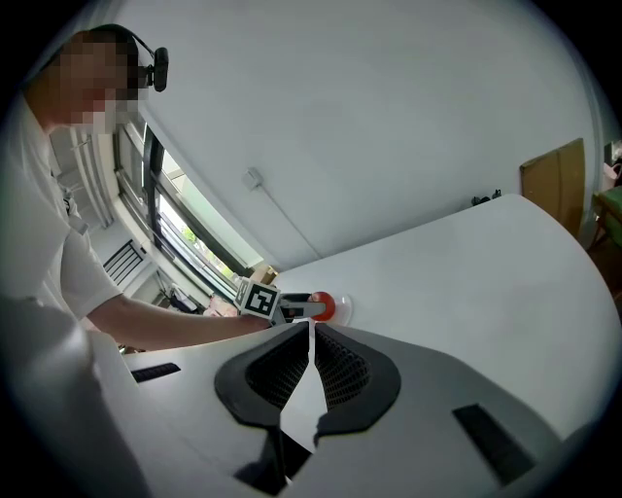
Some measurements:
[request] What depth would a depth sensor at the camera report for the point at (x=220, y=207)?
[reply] ~77.1 cm
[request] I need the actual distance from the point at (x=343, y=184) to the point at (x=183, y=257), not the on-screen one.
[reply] ~316.3 cm
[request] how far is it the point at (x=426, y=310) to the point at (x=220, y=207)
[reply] ~100.7 cm
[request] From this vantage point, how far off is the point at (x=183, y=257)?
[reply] ~229.0 cm
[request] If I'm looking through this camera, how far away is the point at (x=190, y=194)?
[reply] ~122.9 cm
